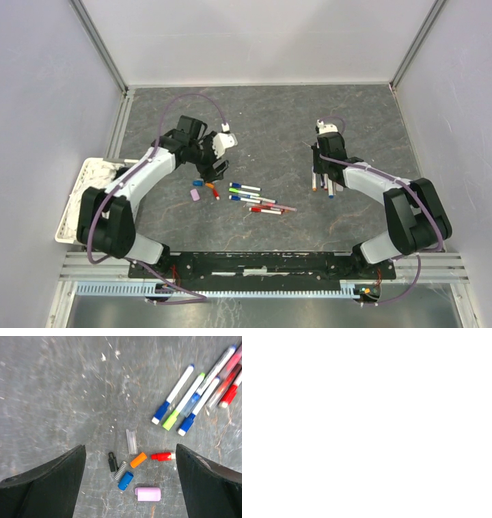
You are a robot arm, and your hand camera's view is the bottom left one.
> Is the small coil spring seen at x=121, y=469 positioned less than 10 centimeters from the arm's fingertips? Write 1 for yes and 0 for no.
0
